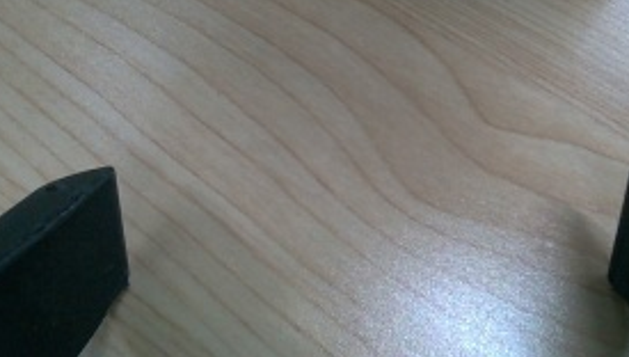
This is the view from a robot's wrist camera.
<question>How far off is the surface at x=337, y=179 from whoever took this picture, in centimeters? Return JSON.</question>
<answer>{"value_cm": 11.1}</answer>
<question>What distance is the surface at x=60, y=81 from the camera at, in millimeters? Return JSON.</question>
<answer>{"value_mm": 120}</answer>
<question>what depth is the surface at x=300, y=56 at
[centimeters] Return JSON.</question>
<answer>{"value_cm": 12.4}</answer>
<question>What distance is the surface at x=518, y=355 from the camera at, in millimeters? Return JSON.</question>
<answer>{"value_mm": 97}</answer>
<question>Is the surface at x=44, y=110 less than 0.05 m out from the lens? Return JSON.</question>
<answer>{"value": false}</answer>
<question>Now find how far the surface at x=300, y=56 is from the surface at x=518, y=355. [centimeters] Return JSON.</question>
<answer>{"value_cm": 8.3}</answer>
